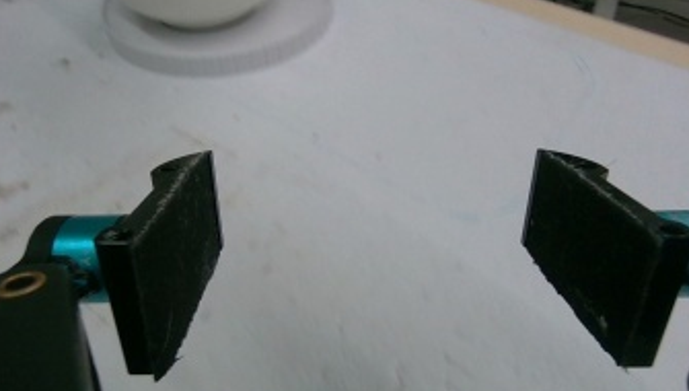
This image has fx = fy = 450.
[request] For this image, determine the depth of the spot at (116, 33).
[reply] Roughly 300 millimetres.
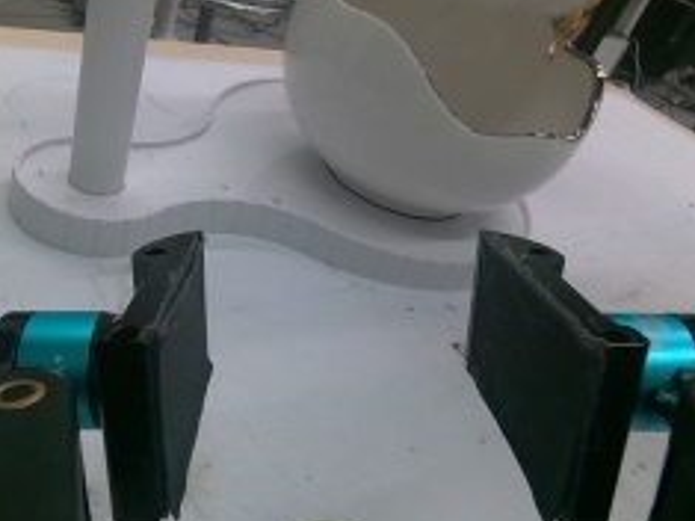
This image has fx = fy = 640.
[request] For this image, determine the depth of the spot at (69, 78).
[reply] Roughly 317 millimetres.
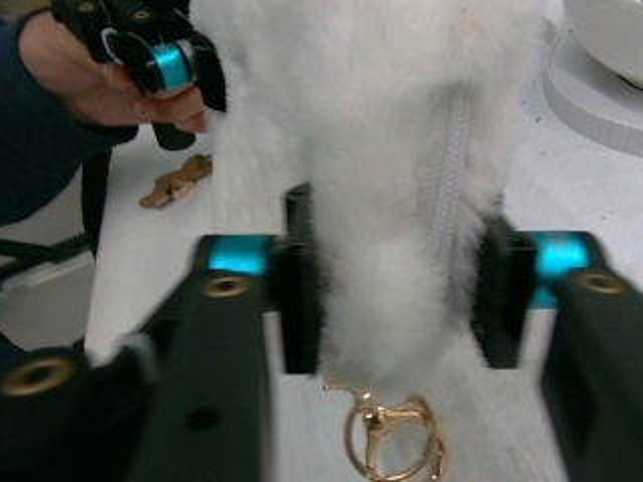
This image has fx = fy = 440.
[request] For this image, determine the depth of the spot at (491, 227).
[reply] Roughly 93 millimetres.
